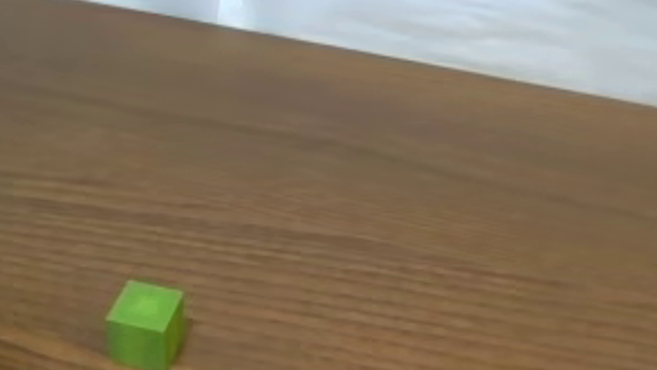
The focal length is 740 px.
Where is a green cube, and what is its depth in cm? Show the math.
Position in the image: (146, 326)
Edge pixels: (137, 367), (154, 284)
Size in pixels = √((154 − 137)² + (367 − 284)²) = 85 px
Actual size ≈ 3.8 cm
Depth = focal length × actual size / size in pixels = 740 × 3.8 / 85 = 33.1 cm
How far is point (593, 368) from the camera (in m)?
0.357
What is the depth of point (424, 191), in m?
0.467
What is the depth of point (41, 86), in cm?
52.8
